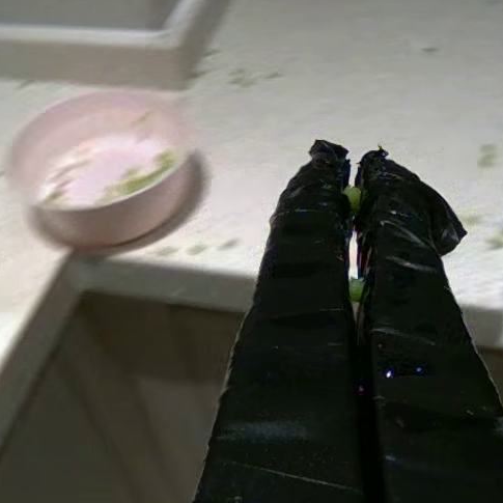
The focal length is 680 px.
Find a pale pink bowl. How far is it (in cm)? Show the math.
Position in the image: (100, 151)
Endpoints: (20, 196), (189, 140)
Apparent size = √((189 - 20)² + (196 - 140)²) = 178 px
Actual size ≈ 11.5 cm
Depth = focal length × actual size / apparent size = 680 × 11.5 / 178 = 43.9 cm
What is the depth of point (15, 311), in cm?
39.9
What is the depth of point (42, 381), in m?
0.42
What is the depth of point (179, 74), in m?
0.54
